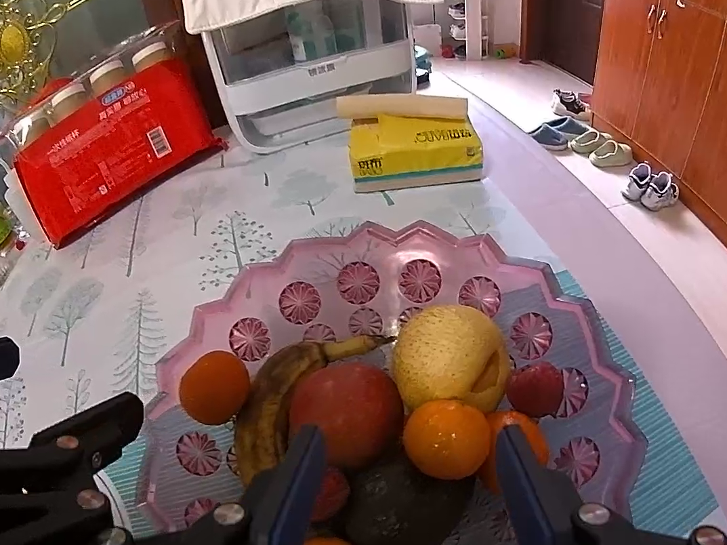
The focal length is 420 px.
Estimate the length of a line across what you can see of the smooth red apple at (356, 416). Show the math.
Physical span ≈ 5.9 cm
Endpoints: (308, 374), (388, 445)
Span in pixels = √((388 - 308)² + (445 - 374)²) = 107 px
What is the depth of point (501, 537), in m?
0.197
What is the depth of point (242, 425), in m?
0.219
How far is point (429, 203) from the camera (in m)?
0.401
